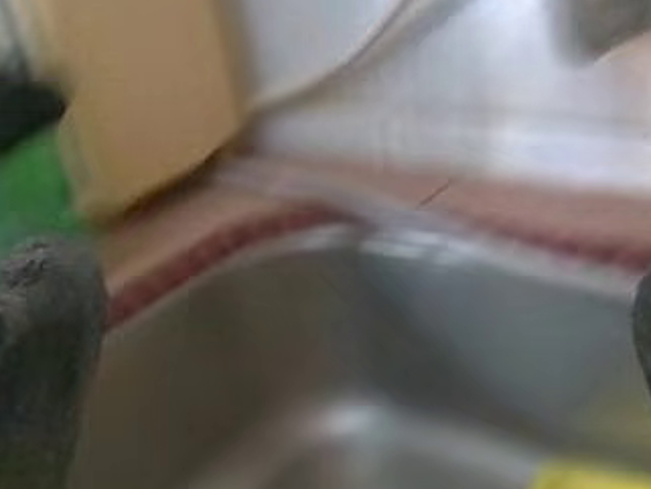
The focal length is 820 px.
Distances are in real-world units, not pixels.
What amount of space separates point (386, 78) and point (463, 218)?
0.123 m

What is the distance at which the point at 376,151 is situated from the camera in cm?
57.7

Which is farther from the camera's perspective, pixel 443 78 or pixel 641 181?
pixel 443 78

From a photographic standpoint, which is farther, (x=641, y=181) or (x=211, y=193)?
(x=211, y=193)

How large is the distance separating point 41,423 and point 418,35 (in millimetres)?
471

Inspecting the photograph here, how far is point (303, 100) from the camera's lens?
59.8 cm

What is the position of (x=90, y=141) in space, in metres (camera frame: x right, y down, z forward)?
(-0.143, -0.063, 0.493)

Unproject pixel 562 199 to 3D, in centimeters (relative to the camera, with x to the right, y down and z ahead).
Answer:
(13.9, -2.6, 47.9)

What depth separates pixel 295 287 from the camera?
1.694 ft

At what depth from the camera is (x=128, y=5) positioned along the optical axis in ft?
1.663

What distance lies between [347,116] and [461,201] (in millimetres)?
124

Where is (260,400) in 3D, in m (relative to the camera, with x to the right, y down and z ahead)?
(-0.042, 0.102, 0.534)

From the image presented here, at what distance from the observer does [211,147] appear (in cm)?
58.5

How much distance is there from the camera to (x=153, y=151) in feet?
1.761

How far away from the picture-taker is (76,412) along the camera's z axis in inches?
3.48

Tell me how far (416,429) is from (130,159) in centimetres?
25.1

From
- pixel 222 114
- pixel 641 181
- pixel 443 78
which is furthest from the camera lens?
pixel 222 114

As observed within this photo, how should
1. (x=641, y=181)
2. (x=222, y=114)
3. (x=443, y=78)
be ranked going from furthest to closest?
(x=222, y=114)
(x=443, y=78)
(x=641, y=181)

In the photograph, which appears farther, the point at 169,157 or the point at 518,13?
the point at 169,157

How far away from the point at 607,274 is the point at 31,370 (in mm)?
365

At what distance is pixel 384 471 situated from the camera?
52.1 cm

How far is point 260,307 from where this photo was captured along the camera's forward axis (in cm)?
51.6

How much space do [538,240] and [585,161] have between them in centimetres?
7.5
